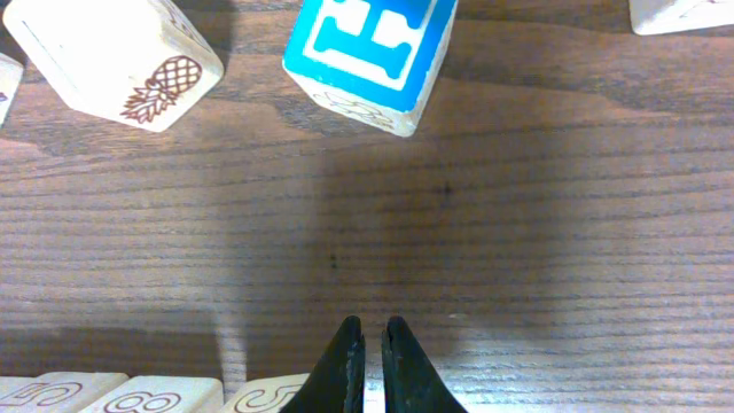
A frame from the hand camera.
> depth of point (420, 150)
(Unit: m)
0.106
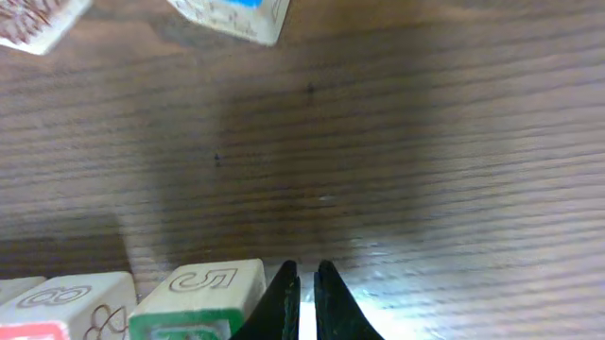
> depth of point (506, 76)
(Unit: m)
0.097
